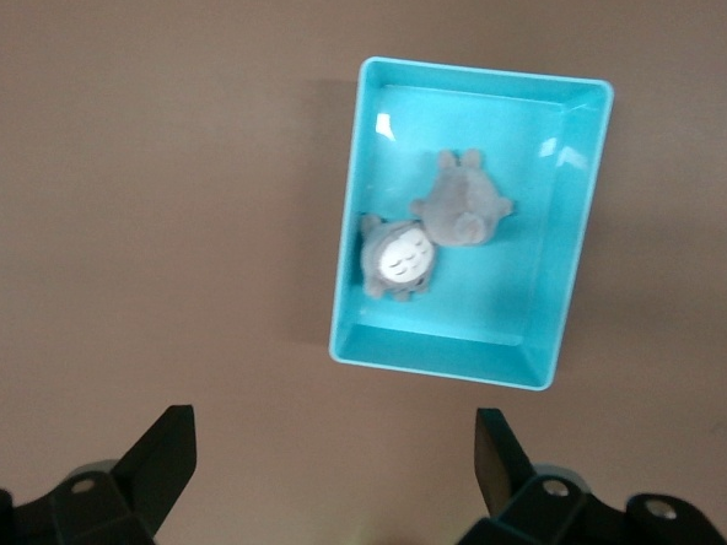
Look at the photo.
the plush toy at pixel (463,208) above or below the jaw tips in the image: above
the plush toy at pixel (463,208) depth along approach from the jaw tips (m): 0.312
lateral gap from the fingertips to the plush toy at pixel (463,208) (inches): 4.2 to the right
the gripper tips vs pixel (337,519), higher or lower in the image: higher
